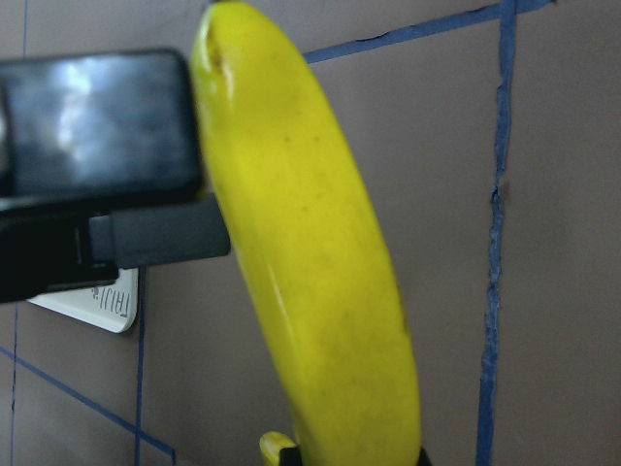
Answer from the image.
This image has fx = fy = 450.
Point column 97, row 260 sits 15.3 cm from the camera.
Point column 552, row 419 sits 26.2 cm from the camera.
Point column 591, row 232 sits 25.1 cm from the camera.
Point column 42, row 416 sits 70.7 cm from the camera.
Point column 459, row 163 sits 29.8 cm from the camera.
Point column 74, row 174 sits 7.3 cm from the camera.
